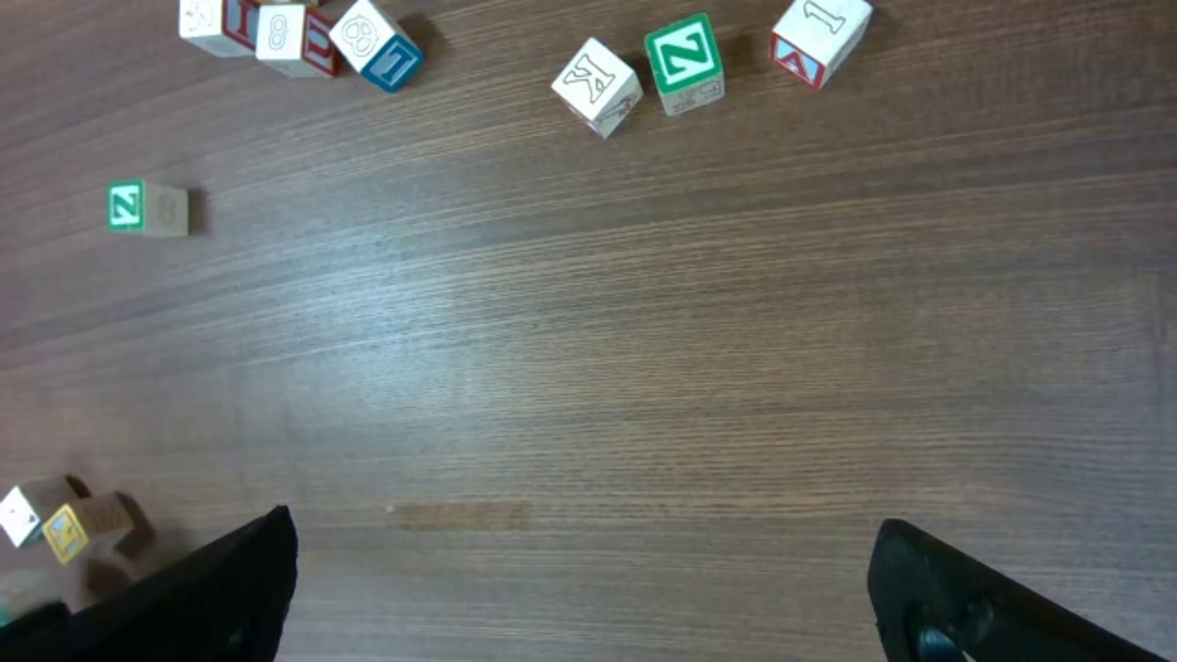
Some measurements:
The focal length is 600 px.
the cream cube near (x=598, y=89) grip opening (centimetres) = 3.6
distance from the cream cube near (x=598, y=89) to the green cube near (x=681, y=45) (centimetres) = 4.2
